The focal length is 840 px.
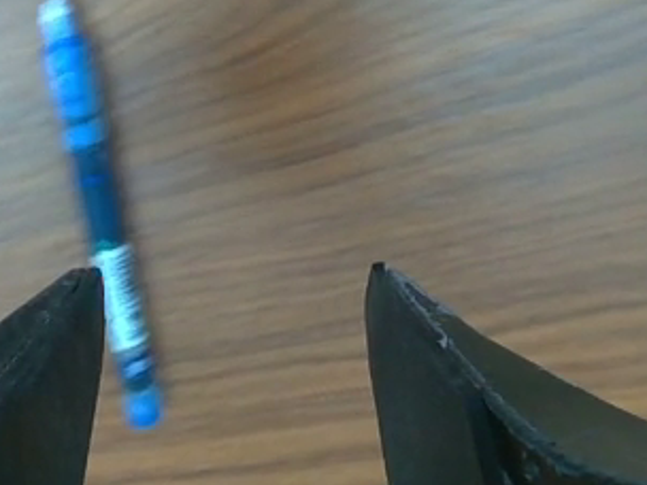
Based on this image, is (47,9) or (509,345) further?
(509,345)

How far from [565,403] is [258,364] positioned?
0.493 ft

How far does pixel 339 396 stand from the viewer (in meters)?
0.242

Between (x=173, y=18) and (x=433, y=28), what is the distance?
59 millimetres

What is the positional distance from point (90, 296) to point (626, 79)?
136mm

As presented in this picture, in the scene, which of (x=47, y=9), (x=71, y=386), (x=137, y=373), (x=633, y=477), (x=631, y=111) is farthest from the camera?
(x=137, y=373)

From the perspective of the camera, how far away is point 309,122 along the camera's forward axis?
0.201 meters

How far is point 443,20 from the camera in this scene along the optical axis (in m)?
0.190

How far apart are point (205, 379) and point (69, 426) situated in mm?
122

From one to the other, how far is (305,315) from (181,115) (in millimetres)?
65

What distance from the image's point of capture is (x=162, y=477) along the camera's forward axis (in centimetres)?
25.4

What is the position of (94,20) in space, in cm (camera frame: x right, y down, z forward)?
(-5.2, -5.1, 18.5)

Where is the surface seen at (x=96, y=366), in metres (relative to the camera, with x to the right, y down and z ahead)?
(-0.039, 0.021, 0.141)

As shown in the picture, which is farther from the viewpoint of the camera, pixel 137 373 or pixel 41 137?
pixel 137 373

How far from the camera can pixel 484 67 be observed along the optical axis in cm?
19.7

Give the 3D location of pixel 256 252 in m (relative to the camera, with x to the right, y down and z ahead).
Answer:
(-0.018, 0.002, 0.217)

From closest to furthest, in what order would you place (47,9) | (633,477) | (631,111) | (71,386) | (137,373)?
(633,477) → (71,386) → (47,9) → (631,111) → (137,373)

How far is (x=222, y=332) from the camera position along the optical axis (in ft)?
0.752

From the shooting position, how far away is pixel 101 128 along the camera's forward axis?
0.636 ft

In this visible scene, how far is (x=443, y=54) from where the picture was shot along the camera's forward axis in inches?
7.66

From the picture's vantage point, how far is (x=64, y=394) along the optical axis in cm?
11.4

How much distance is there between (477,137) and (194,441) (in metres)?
0.120

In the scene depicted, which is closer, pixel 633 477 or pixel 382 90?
pixel 633 477
